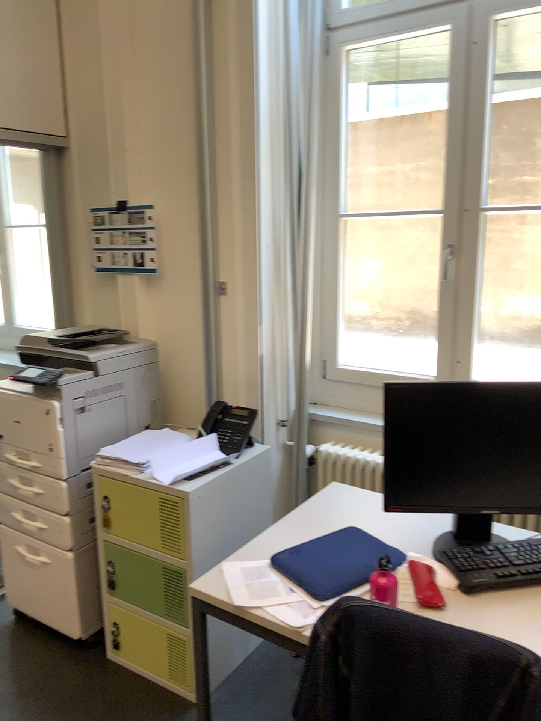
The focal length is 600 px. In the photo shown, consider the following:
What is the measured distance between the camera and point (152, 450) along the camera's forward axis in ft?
7.40

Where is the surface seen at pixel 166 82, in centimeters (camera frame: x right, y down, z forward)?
(-43, -113, 249)

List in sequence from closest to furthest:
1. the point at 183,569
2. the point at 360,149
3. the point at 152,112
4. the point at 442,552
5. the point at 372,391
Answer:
the point at 442,552
the point at 183,569
the point at 152,112
the point at 372,391
the point at 360,149

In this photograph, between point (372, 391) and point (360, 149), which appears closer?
point (372, 391)

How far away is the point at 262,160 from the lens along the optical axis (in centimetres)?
244

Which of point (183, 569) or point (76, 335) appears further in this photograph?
point (76, 335)

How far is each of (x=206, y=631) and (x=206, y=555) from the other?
274 mm

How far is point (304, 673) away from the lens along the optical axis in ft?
3.76

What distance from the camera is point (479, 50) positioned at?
2.31 metres

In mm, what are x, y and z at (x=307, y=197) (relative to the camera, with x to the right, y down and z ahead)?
(162, -665, 2562)

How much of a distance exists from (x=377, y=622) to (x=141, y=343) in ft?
6.02

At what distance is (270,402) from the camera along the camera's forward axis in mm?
2590

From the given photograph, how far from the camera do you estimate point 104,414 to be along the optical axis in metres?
2.38

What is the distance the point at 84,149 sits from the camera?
286 centimetres

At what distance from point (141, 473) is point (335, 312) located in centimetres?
117

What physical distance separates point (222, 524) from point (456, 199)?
1551mm

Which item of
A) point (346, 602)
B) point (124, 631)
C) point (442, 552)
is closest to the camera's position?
point (346, 602)

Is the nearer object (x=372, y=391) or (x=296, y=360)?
(x=296, y=360)

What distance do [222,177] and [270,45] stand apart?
578mm

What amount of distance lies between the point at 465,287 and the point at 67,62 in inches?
80.6

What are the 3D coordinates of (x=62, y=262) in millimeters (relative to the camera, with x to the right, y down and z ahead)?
(-1052, -460, 3037)

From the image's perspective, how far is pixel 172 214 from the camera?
8.51 ft

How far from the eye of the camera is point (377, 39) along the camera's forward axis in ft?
8.16
